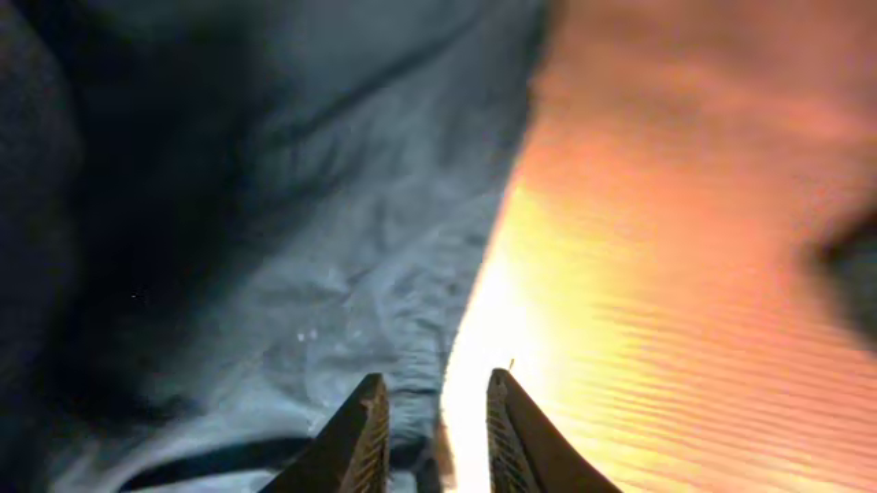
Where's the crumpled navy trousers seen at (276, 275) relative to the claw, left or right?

left

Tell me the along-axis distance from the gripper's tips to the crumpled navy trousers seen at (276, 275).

4.2 in

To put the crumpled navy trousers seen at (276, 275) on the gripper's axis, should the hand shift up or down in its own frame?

down

